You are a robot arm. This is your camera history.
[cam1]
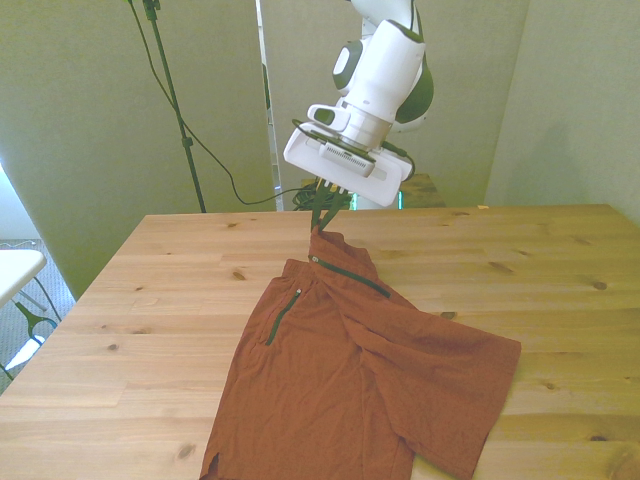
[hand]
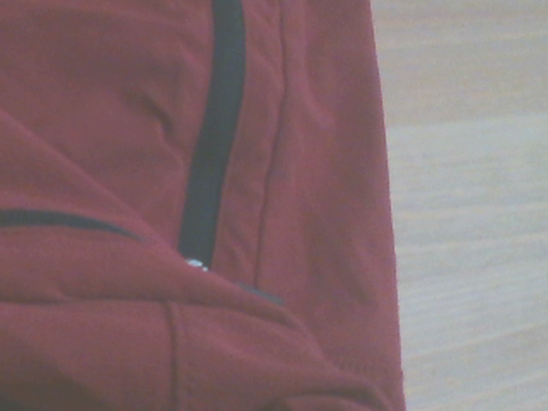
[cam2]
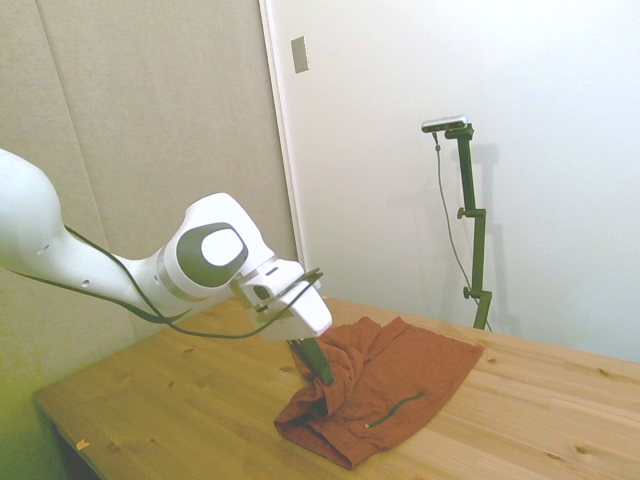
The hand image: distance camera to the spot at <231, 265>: 10.7 inches
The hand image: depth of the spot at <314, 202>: 11.4 inches
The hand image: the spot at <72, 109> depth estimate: 10.3 inches
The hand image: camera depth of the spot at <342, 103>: 11.9 inches
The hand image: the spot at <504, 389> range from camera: 12.3 inches
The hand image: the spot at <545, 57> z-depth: 14.0 inches
